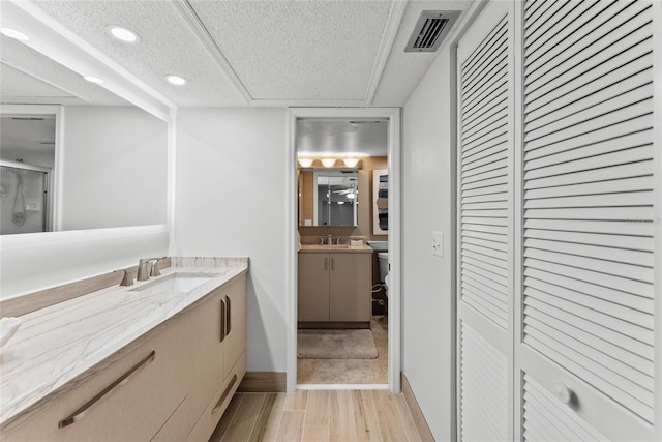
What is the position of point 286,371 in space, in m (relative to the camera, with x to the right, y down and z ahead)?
(-0.34, 1.12, 2.33)

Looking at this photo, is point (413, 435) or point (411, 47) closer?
point (411, 47)

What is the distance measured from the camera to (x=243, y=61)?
1.64 meters

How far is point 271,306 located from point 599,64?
2.19 metres

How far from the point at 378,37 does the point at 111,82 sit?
1.50 m

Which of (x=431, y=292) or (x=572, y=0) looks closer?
(x=572, y=0)

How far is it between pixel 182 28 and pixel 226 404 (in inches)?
79.3

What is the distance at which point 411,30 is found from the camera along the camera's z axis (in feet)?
4.41

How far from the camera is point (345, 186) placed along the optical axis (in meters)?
4.29

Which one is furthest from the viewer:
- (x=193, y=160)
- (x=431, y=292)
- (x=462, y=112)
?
(x=193, y=160)

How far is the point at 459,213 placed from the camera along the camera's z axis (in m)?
1.39

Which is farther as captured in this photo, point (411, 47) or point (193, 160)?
point (193, 160)

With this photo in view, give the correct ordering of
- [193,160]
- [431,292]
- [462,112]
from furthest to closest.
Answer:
1. [193,160]
2. [431,292]
3. [462,112]

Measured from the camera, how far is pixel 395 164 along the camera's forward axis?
230 centimetres

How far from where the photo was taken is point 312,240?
4.32 meters

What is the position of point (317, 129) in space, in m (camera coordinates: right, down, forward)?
(-0.14, -0.92, 3.14)

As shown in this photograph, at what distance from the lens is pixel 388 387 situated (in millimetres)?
2354

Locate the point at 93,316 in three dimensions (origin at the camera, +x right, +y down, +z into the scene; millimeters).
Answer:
(-962, 386, 1261)

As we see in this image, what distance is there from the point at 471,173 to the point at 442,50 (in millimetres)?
653

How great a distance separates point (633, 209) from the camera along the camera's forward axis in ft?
1.98

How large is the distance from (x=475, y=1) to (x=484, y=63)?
229 mm

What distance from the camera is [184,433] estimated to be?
4.47 feet

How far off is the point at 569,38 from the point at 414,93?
1300mm
